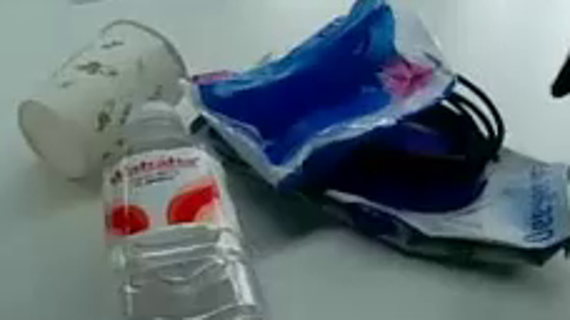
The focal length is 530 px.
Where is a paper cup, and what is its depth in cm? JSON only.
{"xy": [73, 121], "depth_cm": 26.1}
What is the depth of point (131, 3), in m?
0.513
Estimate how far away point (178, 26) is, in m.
0.455
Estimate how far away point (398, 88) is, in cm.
27.4
